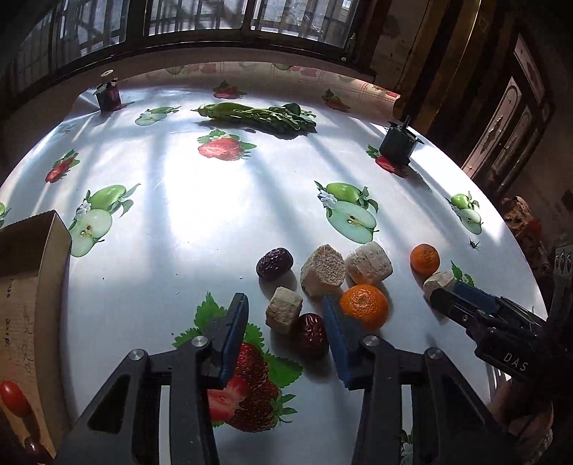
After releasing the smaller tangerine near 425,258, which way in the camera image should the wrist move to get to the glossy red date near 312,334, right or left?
left
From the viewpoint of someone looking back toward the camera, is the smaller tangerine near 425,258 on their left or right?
left
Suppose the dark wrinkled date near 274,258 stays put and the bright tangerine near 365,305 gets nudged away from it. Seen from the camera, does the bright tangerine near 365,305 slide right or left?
right
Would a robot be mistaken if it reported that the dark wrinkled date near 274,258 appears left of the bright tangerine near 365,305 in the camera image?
no
